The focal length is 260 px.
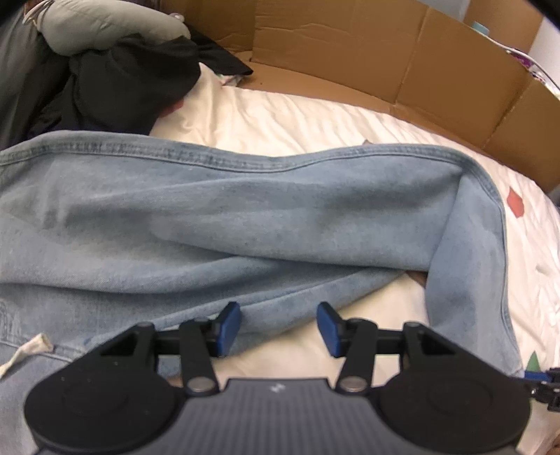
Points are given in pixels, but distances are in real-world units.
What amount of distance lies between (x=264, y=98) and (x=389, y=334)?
34.0cm

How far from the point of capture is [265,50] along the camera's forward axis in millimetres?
396

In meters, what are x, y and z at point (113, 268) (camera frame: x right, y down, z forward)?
(-0.117, 0.016, 0.154)

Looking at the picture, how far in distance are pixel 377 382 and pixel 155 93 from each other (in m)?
0.360

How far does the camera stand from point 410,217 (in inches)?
7.96

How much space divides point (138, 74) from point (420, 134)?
15.86 inches

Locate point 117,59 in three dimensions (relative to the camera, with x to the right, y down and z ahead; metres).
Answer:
(-0.192, -0.220, 0.195)

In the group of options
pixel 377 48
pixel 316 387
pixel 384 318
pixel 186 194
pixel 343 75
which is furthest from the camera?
pixel 343 75

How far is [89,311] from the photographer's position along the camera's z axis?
0.468 feet

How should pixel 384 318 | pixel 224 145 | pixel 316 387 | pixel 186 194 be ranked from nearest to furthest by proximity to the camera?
pixel 316 387
pixel 186 194
pixel 384 318
pixel 224 145

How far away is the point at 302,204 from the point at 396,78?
0.376 meters

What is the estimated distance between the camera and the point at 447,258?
18.6 cm

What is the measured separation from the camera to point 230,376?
167 mm

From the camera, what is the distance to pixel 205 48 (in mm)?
344

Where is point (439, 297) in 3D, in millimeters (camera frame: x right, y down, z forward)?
(134, 43, 181)

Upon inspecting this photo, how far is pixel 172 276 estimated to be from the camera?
0.527 ft

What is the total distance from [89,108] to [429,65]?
1.646 feet

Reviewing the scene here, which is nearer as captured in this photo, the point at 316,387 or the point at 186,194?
the point at 316,387

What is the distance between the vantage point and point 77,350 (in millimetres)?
123

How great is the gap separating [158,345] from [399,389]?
85mm

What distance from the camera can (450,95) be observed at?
322mm

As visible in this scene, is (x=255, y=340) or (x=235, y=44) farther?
(x=235, y=44)

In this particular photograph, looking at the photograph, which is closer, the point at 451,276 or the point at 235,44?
the point at 451,276
